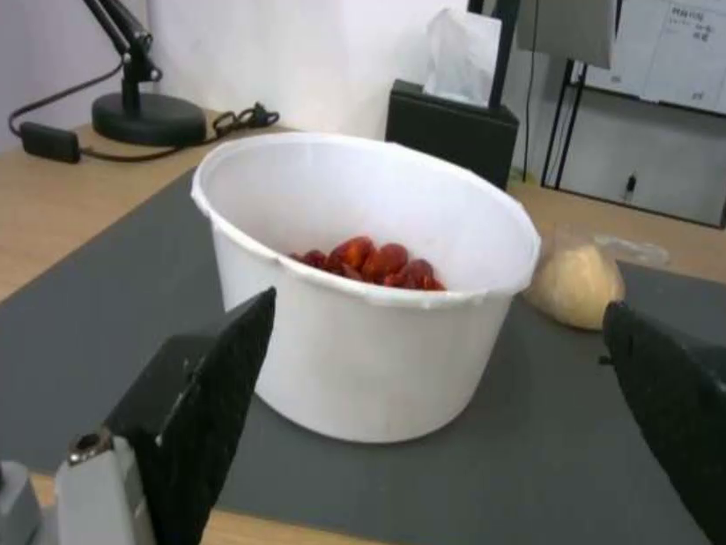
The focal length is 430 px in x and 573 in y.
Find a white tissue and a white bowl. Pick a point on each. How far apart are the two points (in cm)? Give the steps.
White tissue: pixel (463, 37), depth ≈ 64.5 cm
White bowl: pixel (371, 363), depth ≈ 22.8 cm
Difference in the image plane ≈ 35.2 cm
Depth difference = 64.5 - 22.8 = 41.7 cm
Total distance = sqrt(difference in the image plane^2 + depth difference^2) = sqrt(35.2^2 + 41.7^2) = 54.6 cm
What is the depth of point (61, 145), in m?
0.48
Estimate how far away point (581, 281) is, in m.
0.39
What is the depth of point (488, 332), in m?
0.25
